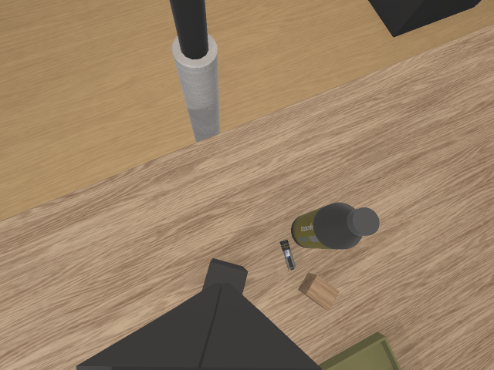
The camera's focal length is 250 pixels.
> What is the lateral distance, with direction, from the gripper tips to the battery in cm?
8.4 to the right
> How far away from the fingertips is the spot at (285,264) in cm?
33.7
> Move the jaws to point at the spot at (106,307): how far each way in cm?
20.8 to the left; 18.1 down
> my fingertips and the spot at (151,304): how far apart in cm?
34.5
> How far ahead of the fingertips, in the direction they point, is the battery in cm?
29.2
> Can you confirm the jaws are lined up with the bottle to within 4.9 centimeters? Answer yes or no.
no
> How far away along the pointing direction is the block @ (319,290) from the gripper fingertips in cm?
24.7
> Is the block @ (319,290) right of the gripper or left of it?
right
